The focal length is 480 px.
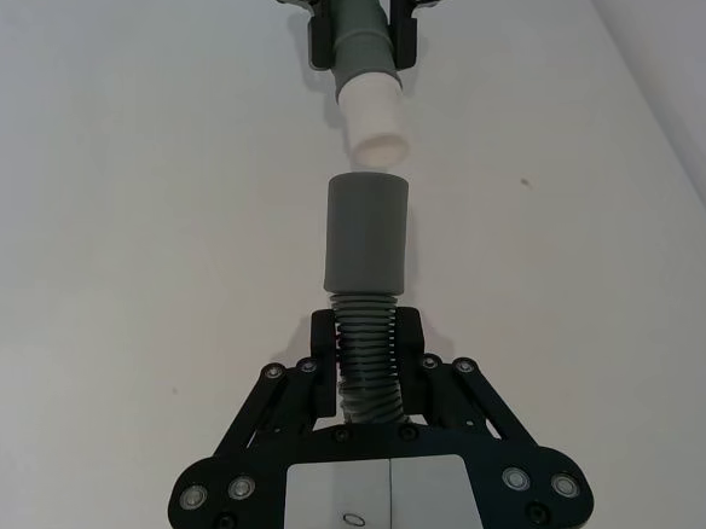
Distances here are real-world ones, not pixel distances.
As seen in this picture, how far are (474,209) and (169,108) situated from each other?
175mm

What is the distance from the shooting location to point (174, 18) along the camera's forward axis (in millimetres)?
254

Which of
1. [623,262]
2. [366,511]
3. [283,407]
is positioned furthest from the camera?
[623,262]

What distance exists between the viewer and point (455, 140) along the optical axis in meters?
0.292

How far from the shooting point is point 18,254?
0.660 feet

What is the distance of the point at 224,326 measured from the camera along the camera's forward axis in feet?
0.687

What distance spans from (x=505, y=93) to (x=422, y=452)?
10.79 inches

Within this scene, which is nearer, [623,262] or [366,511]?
[366,511]

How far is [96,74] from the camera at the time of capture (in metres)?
0.235

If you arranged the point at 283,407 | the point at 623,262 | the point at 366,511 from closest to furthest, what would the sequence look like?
the point at 366,511, the point at 283,407, the point at 623,262

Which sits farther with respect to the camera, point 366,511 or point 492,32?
point 492,32

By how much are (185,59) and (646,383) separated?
0.304m

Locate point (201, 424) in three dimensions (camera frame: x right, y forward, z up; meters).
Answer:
(-0.062, 0.191, -0.065)

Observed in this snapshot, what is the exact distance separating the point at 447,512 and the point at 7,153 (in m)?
0.237

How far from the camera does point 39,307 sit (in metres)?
0.195

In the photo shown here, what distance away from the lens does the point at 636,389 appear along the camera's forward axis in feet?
0.842

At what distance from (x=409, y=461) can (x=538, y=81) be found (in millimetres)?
303

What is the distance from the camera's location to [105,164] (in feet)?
0.734

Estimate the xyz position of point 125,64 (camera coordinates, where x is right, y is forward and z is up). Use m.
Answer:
(-0.116, 0.240, 0.102)

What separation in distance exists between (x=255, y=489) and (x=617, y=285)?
0.255 meters

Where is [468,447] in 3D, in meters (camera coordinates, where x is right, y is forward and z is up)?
(0.027, 0.109, -0.042)

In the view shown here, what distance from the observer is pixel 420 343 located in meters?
0.154
